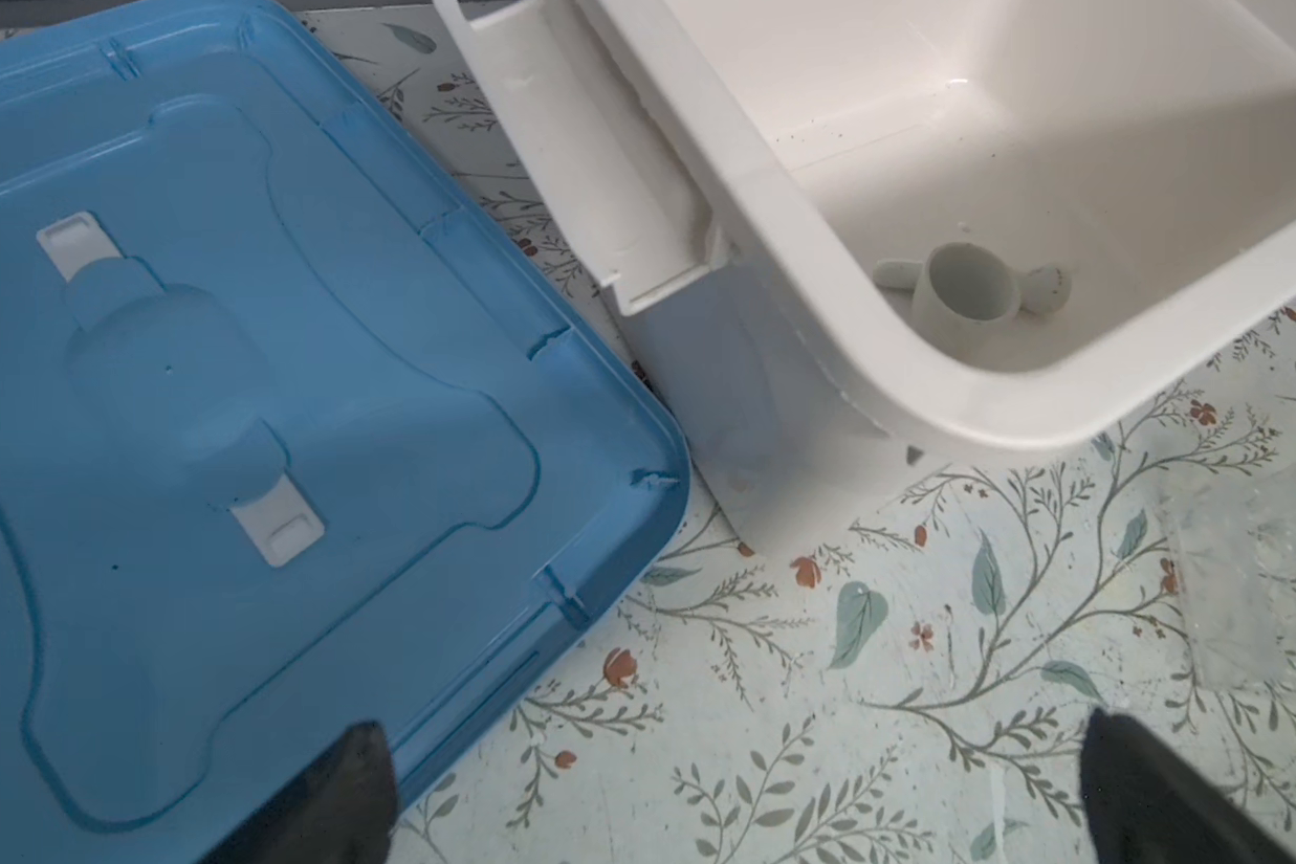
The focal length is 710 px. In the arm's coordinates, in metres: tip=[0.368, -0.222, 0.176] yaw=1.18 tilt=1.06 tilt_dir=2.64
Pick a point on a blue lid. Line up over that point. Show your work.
Blue lid: pixel (204, 470)
Where the gripper would land: (637, 817)
Offset right in the image ~ -0.155 m
Offset up in the image ~ 0.096 m
Image right, in the arm's axes = (cos(yaw), sin(yaw)) = (cos(1.18), sin(1.18)) = (0.381, 0.925)
Image up, in the arm's axes = (-sin(yaw), cos(yaw)) = (-0.925, 0.381)
Move = offset right * image right + offset up * image up = -0.155 * (0.381, 0.925) + 0.096 * (-0.925, 0.381) = (-0.148, -0.107) m
Target = tip + move = (0.368, -0.222) + (-0.148, -0.107) = (0.220, -0.329) m
Distance to move = sqrt((-0.148)**2 + (-0.107)**2) = 0.183 m
Already lined up (within 0.02 m)? 0.183 >= 0.02, so no
